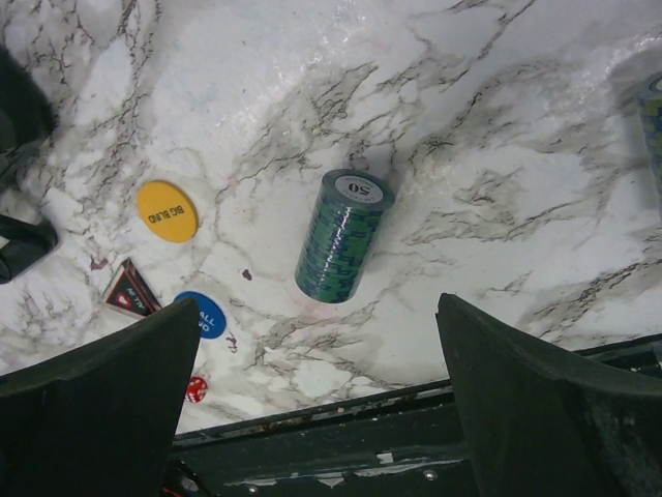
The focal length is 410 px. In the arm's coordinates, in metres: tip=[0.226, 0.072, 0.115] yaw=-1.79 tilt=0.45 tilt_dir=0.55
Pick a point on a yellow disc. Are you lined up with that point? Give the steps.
Yellow disc: at (167, 209)
Where the gripper would land: (364, 223)
Offset right in the picture ≈ -0.151 m
Offset up in the picture ≈ -0.027 m (measured parallel to the ground, though from here the point appears above the landing spot)
Picture right, in the arm's axes = (cos(yaw), sin(yaw)) = (cos(-1.79), sin(-1.79)) = (-0.217, -0.976)
Picture up, in the arm's axes = (-sin(yaw), cos(yaw)) = (0.976, -0.217)
Move = offset right · picture right + offset up · picture up = -0.151 · (-0.217, -0.976) + (-0.027) · (0.976, -0.217) = (0.006, 0.153) m
Target = tip + move = (0.226, 0.072) + (0.006, 0.153) = (0.232, 0.225) m
Length of the move = √(0.006² + 0.153²) = 0.153 m
Lined up (within 0.02 m)? 0.153 ≥ 0.02, so no
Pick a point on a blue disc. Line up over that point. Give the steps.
Blue disc: at (212, 321)
Where the gripper would land: (364, 223)
Offset right in the picture ≈ -0.137 m
Offset up in the picture ≈ -0.130 m
Picture right, in the arm's axes = (cos(yaw), sin(yaw)) = (cos(-1.79), sin(-1.79)) = (-0.217, -0.976)
Picture up, in the arm's axes = (-sin(yaw), cos(yaw)) = (0.976, -0.217)
Move = offset right · picture right + offset up · picture up = -0.137 · (-0.217, -0.976) + (-0.130) · (0.976, -0.217) = (-0.097, 0.162) m
Target = tip + move = (0.226, 0.072) + (-0.097, 0.162) = (0.129, 0.234) m
Length of the move = √((-0.097)² + 0.162²) = 0.189 m
Lined up to begin with (within 0.02 m)? 0.189 ≥ 0.02, so no
